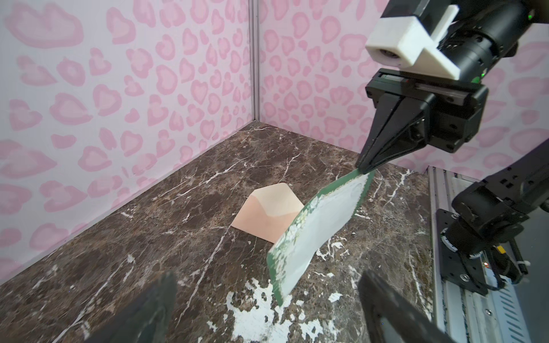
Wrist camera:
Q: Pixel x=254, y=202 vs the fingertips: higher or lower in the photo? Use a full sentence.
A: Pixel x=254, y=202 is higher in the photo.
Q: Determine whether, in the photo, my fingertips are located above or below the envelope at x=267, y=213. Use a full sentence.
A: In the photo, the fingertips are below the envelope at x=267, y=213.
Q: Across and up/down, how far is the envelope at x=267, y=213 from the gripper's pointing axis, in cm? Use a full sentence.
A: It's 0.6 centimetres to the right and 22.9 centimetres down in the gripper's frame.
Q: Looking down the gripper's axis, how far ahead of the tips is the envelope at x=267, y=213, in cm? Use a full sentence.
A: The forward offset of the envelope at x=267, y=213 from the gripper's fingertips along the gripper's pointing direction is 33.8 centimetres.
